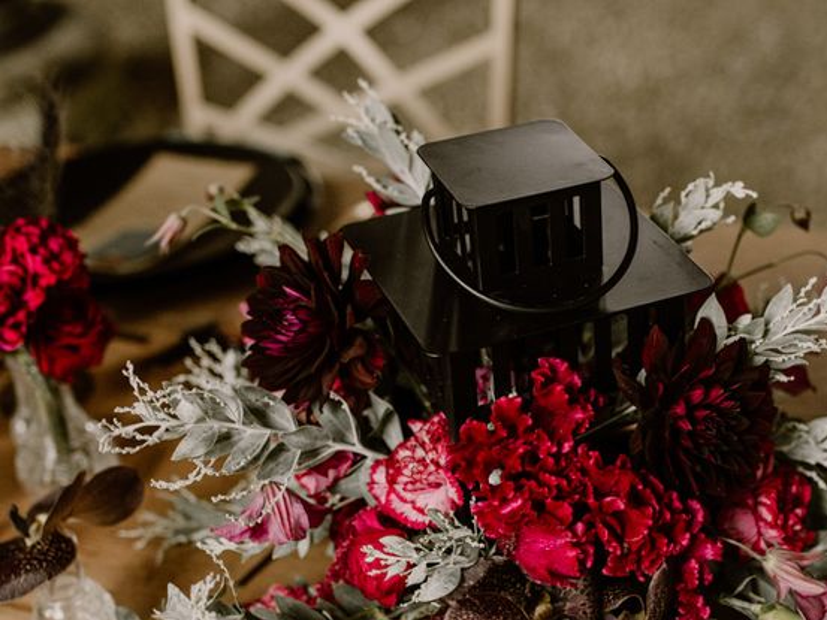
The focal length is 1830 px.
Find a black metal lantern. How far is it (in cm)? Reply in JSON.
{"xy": [521, 263], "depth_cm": 77.1}
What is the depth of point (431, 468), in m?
0.790
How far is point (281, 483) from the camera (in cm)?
82.0
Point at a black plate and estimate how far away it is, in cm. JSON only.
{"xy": [205, 248], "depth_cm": 116.7}
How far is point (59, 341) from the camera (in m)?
0.931
